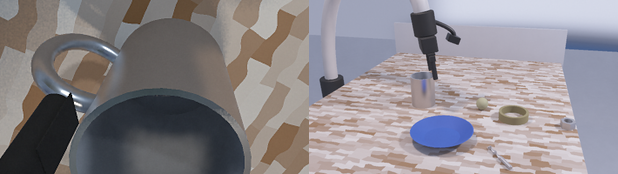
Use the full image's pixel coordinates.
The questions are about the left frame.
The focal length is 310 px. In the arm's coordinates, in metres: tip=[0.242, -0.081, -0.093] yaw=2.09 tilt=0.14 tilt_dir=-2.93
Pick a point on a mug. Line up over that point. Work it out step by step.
Mug: pixel (154, 136)
Spot straight below the gripper: (198, 100)
Error right in the image ≈ -0.028 m
Error up in the image ≈ -0.068 m
Image right, in the arm's axes = (cos(yaw), sin(yaw)) = (cos(2.09), sin(2.09)) = (-0.496, 0.868)
Image up, in the arm's axes = (-sin(yaw), cos(yaw)) = (-0.868, -0.496)
Move = error right · image right + error up · image up = -0.028 · (-0.496, 0.868) + (-0.068) · (-0.868, -0.496) = (0.073, 0.009) m
Goal = tip + move = (0.242, -0.081) + (0.073, 0.009) = (0.315, -0.072) m
Length of the move = √(0.073² + 0.009²) = 0.074 m
Lined up before the move (within 0.02 m)? 0.074 ≥ 0.02, so no
